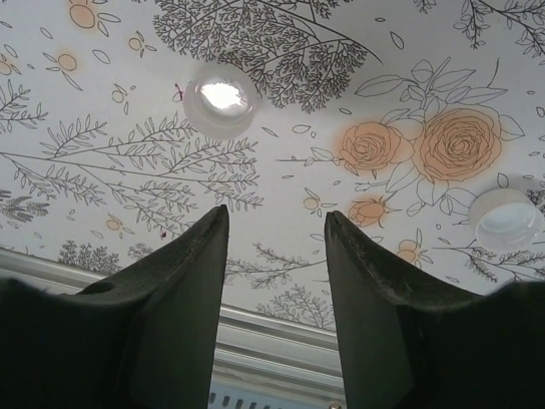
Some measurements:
the small white bottle cap at x=506, y=221, width
Measure in centimeters. Number only.

3.3

How far off is the small white bottle cap at x=506, y=221 from whoever took this picture (centimeters)? Number only.

19.2

